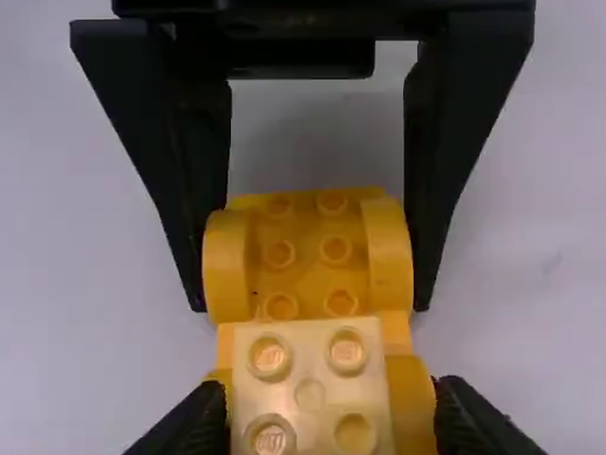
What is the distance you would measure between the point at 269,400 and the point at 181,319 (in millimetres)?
64

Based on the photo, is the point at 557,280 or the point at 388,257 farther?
the point at 557,280

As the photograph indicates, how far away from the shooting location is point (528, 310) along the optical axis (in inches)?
5.51

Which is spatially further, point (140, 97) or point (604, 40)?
point (604, 40)

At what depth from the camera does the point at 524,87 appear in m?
0.188

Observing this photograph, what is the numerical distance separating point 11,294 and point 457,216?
0.156 meters

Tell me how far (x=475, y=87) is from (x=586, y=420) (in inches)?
3.84

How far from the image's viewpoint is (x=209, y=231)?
4.83 inches

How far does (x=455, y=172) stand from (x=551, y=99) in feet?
0.350

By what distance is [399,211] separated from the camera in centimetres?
12.3

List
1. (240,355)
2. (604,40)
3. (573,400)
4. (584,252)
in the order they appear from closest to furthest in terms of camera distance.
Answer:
1. (240,355)
2. (573,400)
3. (584,252)
4. (604,40)

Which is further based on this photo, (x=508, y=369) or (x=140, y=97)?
(x=508, y=369)

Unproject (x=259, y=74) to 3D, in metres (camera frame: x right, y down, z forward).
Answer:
(-0.014, -0.049, 0.150)

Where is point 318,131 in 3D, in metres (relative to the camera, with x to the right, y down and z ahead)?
(0.006, -0.038, 0.186)

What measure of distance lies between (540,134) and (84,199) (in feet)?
0.583

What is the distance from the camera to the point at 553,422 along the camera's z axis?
0.123 meters

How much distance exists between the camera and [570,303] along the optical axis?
140 millimetres

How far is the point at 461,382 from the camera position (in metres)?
0.085

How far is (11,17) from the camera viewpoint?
0.801ft

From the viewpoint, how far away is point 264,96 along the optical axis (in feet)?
0.651

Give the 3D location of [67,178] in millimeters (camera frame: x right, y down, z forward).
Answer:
(-92, -19, 185)

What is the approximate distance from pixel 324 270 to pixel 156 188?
48mm

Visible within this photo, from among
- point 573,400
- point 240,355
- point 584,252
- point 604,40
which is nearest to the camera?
point 240,355
